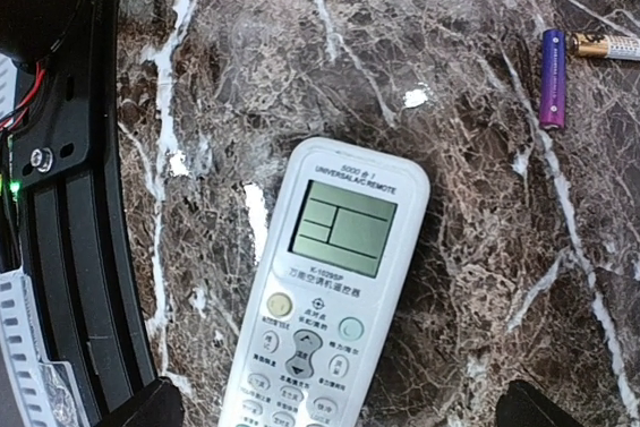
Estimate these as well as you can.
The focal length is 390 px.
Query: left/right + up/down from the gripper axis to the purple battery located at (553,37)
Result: Right by 8.6 cm and up by 9.3 cm.
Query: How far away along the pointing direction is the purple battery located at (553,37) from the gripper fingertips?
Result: Roughly 8.7 cm.
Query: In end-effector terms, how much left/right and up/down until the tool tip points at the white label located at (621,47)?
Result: Right by 12.0 cm and up by 9.5 cm.
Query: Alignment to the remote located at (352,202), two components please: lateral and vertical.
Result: Right by 0.3 cm and up by 3.5 cm.
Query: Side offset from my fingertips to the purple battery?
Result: Right by 8.6 cm.
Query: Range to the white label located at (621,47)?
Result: Roughly 12.7 cm.
